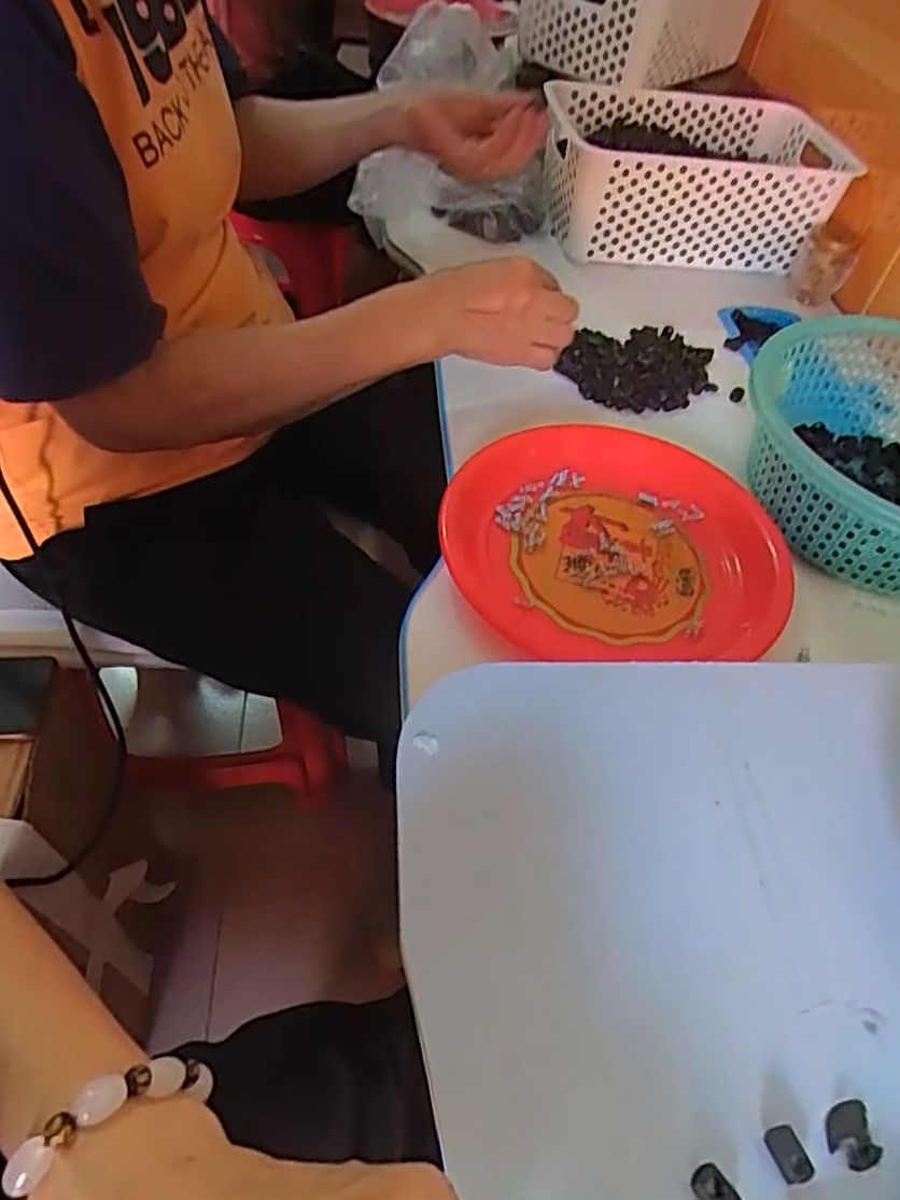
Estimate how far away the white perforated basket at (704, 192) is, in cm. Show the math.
Opposite edges: (545, 152), (865, 173)
Physical size ≈ 34.6 cm
Size in pixels = √((865 - 545)² + (173 - 152)²) = 321 px
Focal length ≈ 720 px
Depth = focal length · physical size / size in pixels = 720 · 34.6 / 321 = 77.6 cm
